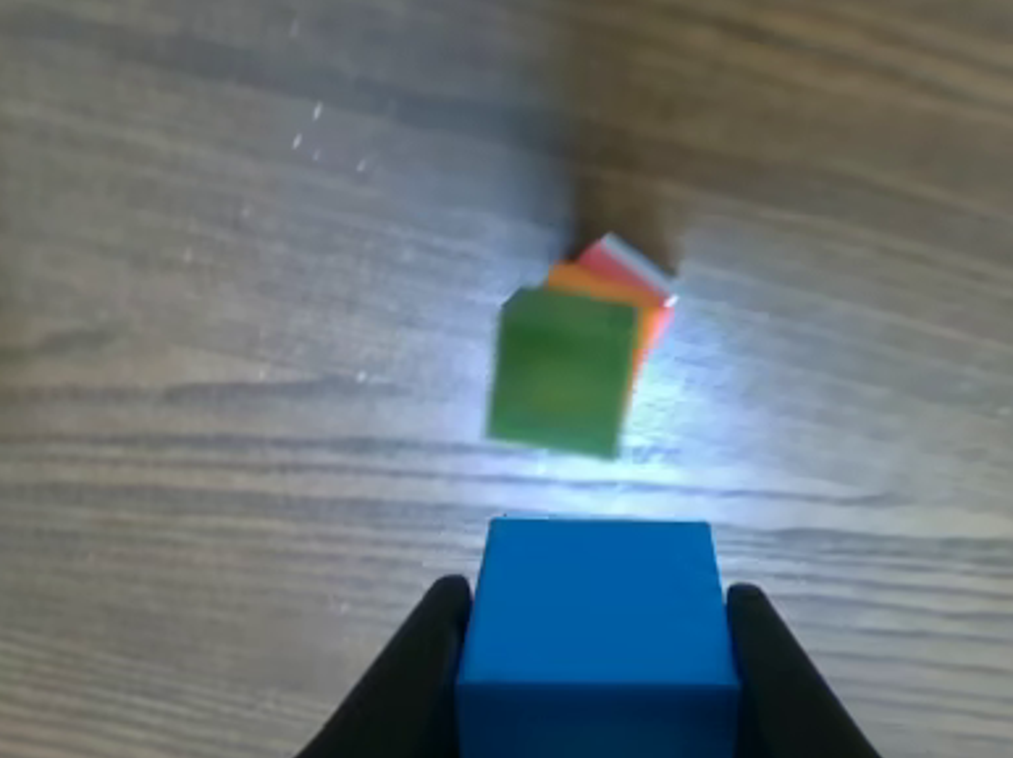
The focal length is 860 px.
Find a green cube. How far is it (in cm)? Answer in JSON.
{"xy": [565, 331], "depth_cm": 15.8}
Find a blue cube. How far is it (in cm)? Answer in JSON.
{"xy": [599, 685], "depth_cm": 7.5}
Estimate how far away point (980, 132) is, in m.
0.239
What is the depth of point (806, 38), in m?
0.236
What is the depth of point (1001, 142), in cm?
23.9
